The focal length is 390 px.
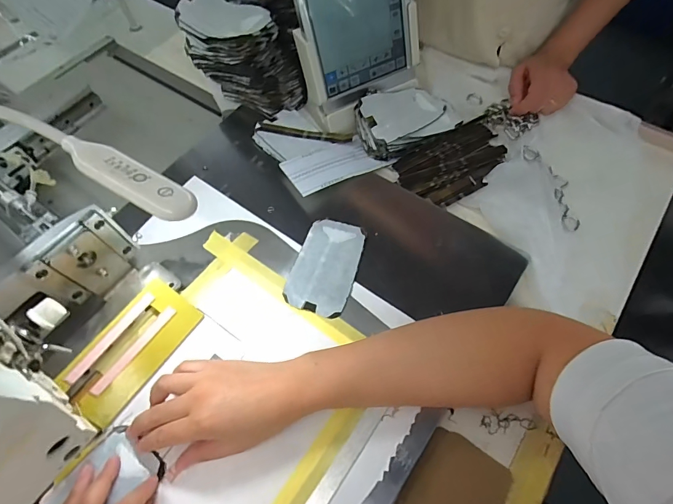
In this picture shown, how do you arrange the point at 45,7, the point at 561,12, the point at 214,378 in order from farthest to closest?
the point at 45,7 > the point at 561,12 > the point at 214,378

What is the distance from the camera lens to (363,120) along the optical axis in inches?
19.80

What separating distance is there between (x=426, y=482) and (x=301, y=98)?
1.685 feet

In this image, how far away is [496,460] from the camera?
370 millimetres

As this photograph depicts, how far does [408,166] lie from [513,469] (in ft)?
1.181

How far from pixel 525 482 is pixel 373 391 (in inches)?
6.70

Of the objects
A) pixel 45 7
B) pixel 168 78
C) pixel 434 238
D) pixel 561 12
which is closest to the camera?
pixel 434 238

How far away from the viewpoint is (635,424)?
24.6cm

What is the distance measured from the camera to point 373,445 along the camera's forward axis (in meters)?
0.363

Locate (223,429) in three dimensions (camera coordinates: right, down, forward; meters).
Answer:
(-0.096, 0.152, 0.330)

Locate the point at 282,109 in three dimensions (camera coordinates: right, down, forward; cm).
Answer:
(-7.9, -20.9, 56.3)

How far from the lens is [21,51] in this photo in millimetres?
781

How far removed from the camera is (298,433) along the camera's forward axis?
1.215 ft

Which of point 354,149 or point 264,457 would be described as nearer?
point 264,457

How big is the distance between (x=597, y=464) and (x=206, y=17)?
0.613 metres

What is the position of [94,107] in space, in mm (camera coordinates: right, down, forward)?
(-338, -201, 538)

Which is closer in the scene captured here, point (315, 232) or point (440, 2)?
point (315, 232)

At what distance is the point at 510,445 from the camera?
374mm

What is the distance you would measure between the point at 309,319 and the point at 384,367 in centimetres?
10.3

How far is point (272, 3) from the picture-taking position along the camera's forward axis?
509mm

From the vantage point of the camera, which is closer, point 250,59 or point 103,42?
point 250,59

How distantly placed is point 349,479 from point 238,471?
104 millimetres

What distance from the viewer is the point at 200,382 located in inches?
13.93
